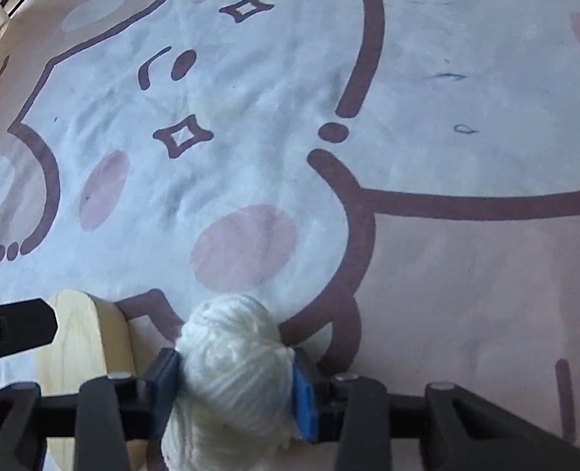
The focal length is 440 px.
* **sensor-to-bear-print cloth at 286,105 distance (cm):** 22
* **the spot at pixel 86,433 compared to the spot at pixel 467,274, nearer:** spot at pixel 86,433
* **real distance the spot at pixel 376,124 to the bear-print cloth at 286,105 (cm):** 5
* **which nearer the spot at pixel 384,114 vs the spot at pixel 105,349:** spot at pixel 105,349
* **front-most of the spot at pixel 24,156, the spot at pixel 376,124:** spot at pixel 376,124
